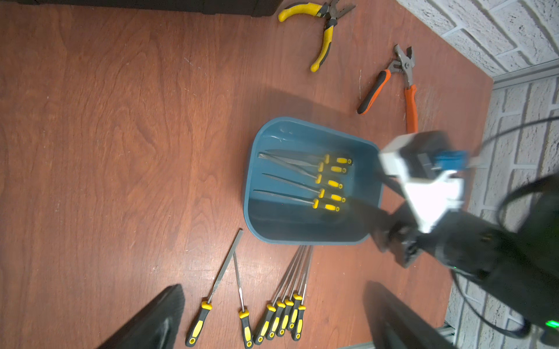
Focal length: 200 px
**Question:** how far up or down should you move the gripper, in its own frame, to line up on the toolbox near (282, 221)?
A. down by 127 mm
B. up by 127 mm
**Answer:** A

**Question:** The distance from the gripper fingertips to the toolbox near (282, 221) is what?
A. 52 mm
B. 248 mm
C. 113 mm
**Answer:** B

